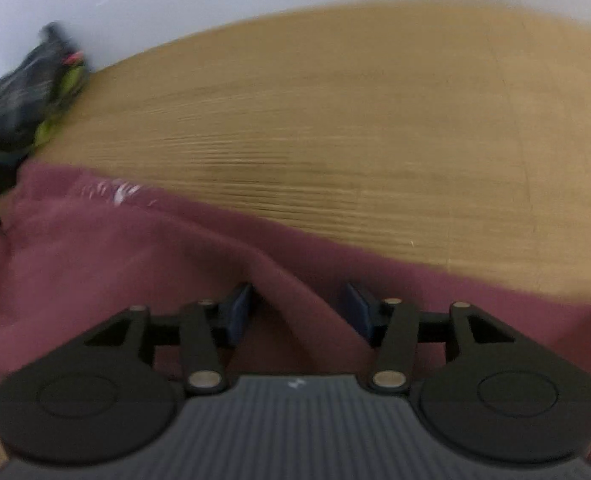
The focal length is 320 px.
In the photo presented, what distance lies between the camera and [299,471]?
0.038 metres

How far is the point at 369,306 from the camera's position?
10.8 cm

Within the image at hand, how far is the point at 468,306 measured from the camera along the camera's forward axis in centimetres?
9.2

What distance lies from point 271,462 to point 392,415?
0.075 feet

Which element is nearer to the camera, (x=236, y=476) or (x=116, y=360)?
(x=236, y=476)

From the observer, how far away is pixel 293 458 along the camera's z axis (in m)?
0.040

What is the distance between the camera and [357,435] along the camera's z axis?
4.4 centimetres

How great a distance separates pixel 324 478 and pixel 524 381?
46 mm

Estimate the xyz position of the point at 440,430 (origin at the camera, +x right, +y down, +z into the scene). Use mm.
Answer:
(25, 33, 43)

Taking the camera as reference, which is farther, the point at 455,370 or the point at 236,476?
the point at 455,370

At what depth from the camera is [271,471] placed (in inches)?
1.50

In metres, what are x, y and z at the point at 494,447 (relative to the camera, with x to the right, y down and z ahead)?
(0.034, 0.035, 0.037)

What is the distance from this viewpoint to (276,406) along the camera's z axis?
0.169ft

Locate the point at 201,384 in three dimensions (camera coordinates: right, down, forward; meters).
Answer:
(-0.019, 0.029, 0.057)

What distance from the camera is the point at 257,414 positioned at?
0.163 ft

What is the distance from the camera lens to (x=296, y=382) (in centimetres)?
5.9

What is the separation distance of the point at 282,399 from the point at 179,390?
0.071 ft

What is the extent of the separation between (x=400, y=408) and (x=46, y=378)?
3.00 inches

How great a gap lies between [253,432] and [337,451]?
1.4cm

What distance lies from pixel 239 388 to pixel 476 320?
0.241 ft
